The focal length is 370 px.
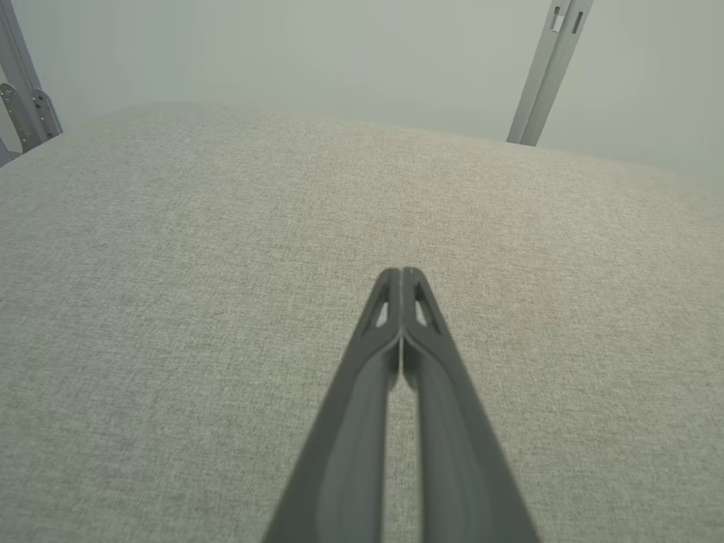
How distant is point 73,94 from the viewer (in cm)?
76.2

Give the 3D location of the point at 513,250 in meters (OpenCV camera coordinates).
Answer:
(0.108, -0.015, 0.255)

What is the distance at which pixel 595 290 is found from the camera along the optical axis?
9.06 inches

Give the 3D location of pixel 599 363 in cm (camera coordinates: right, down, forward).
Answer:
(13.1, 5.1, 19.4)

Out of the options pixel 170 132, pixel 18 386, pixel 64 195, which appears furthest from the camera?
pixel 170 132

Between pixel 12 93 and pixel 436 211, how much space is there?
36.09 inches

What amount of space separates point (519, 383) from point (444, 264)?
0.284 ft

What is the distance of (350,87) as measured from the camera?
709 mm

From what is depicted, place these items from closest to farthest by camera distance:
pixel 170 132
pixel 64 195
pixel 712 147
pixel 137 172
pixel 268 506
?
pixel 268 506 → pixel 64 195 → pixel 137 172 → pixel 170 132 → pixel 712 147

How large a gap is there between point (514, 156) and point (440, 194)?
0.489 ft

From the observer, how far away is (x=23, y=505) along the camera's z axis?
14.2 cm

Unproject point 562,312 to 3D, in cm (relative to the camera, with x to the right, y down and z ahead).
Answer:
(12.2, 2.5, 21.6)

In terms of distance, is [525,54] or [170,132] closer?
[170,132]

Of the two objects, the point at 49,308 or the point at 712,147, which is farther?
the point at 712,147

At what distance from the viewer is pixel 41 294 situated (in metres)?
0.206

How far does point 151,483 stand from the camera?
0.150m

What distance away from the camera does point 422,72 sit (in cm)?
67.9

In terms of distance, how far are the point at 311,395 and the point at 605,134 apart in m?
0.844

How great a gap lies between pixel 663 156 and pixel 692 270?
686 mm

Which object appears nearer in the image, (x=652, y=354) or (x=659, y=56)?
(x=652, y=354)

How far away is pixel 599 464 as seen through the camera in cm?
16.1

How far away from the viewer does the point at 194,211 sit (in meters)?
0.263

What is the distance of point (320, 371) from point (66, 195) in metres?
0.237
